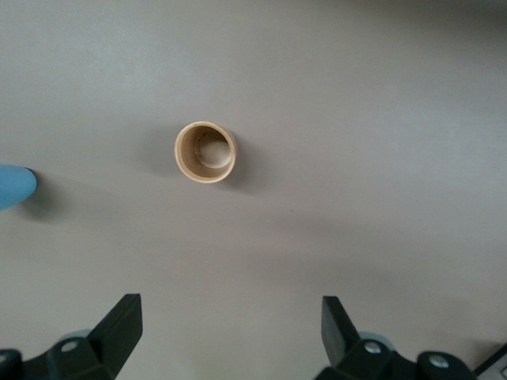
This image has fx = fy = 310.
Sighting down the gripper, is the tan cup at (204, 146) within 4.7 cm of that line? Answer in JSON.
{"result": false}

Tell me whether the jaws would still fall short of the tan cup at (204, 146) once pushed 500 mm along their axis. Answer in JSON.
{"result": false}

